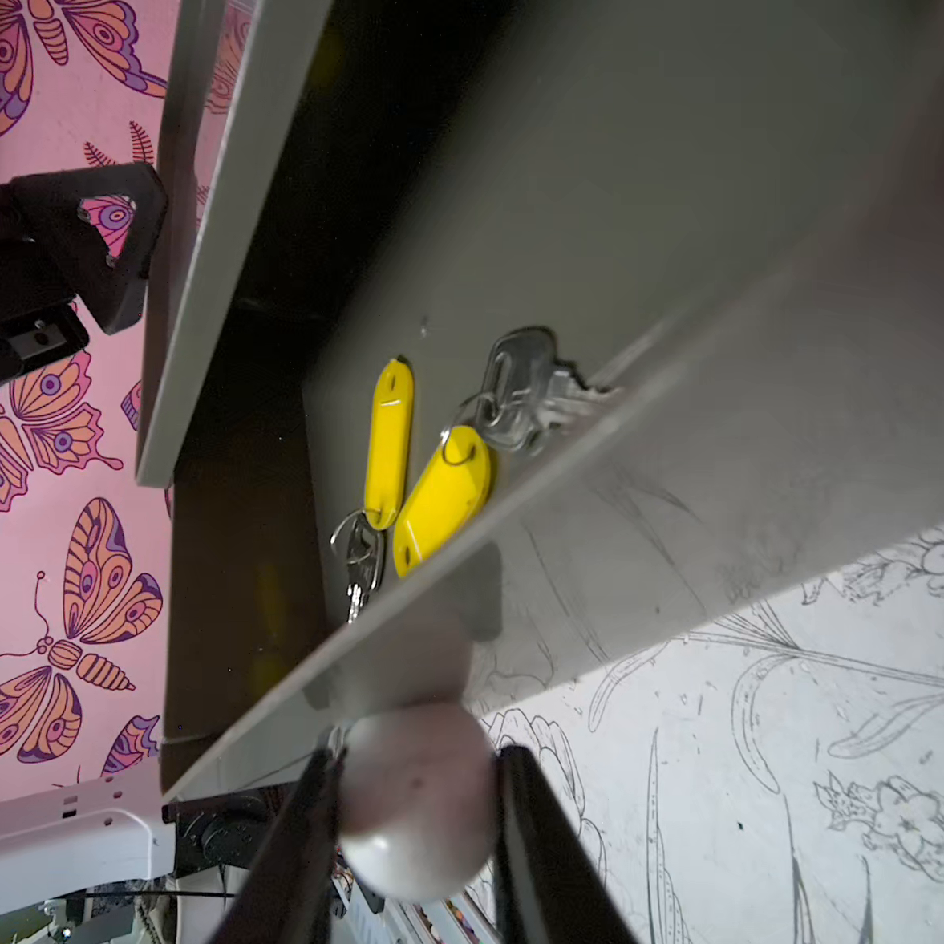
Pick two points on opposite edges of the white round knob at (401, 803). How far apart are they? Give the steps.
Actual span ≈ 2.3 cm
Endpoints: (339, 805), (496, 800)
Span in pixels = √((496 − 339)² + (805 − 800)²) = 157 px
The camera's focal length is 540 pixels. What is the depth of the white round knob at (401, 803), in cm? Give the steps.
Depth = focal length × actual span / span in pixels = 540 × 2.3 / 157 = 7.9 cm
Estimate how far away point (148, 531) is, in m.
0.688
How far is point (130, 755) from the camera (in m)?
0.711
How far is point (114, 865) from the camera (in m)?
0.362
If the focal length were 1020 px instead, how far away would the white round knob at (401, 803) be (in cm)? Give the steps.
Depth = focal length × actual span / span in pixels = 1020 × 2.3 / 157 = 14.9 cm
